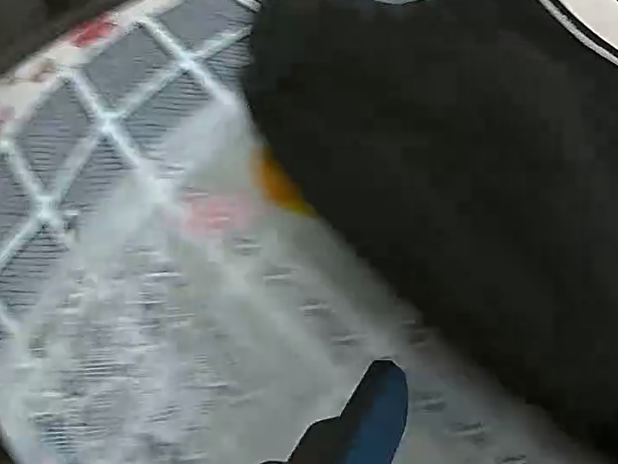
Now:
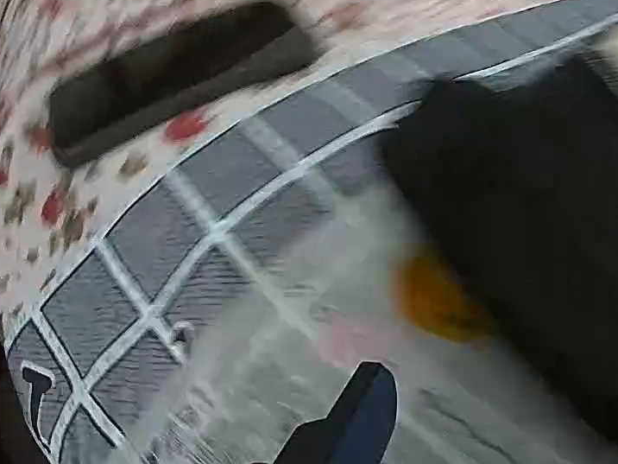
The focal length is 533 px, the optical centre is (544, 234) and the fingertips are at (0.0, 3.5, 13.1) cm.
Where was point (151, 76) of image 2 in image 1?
out of view
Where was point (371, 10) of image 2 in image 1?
out of view
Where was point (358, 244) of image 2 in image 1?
[229, 127]
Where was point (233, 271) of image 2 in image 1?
[117, 158]
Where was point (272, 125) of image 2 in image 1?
[167, 27]
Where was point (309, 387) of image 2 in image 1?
[173, 265]
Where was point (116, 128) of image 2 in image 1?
[32, 39]
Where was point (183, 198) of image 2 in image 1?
[82, 94]
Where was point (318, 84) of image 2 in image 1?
out of view
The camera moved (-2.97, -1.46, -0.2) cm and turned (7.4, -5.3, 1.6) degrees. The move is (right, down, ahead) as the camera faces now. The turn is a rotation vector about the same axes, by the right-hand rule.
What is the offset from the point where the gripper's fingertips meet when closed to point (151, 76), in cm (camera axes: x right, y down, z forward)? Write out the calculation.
Match in image 1: out of view, so can't triangulate
Estimated depth ≈ 19.8 cm
Right of the camera ≈ -19.1 cm
Down from the camera ≈ -7.7 cm
From the fingertips = (right, down, depth) - fingertips = (-19.1, -7.7, 19.8) - (0.0, 3.5, 13.1) = (-19.1, -11.2, 6.7) cm
Would closing now pinch that exact spot? no
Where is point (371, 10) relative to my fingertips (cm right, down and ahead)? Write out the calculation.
Match in image 1: out of view, so can't triangulate
Estimated depth ≈ 28.6 cm
Right of the camera ≈ -10.3 cm
Down from the camera ≈ -13.3 cm
From the fingertips = (right, down, depth) - fingertips = (-10.3, -13.3, 28.6) - (0.0, 3.5, 13.1) = (-10.3, -16.8, 15.5) cm
Would closing now pinch that exact spot? no
